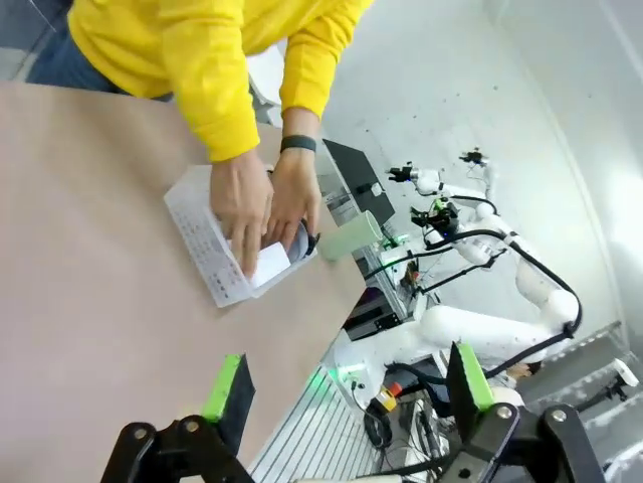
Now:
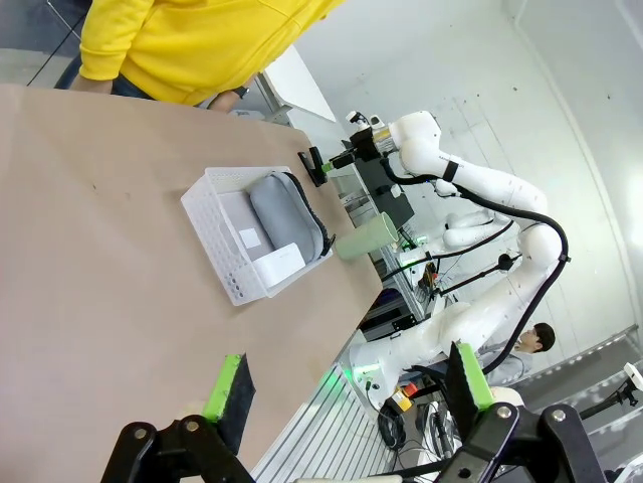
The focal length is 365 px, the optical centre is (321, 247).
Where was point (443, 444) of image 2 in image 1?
[430, 442]
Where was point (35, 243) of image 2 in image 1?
[15, 243]
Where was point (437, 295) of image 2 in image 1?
[419, 293]
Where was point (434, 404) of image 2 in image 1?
[420, 402]
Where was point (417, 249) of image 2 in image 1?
[398, 247]
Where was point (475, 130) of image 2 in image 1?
[456, 129]
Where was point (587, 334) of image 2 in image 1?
hidden
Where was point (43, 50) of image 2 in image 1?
[23, 48]
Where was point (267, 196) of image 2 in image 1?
hidden
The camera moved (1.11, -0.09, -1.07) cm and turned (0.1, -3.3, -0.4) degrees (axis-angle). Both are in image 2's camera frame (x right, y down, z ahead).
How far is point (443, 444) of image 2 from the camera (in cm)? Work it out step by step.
Same point in image 1: (430, 442)
Lens distortion: too large to triangulate
Estimated depth ≈ 110.3 cm
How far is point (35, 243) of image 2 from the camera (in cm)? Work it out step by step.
Same point in image 1: (15, 243)
Lens distortion: too large to triangulate
Estimated depth ≈ 30.9 cm
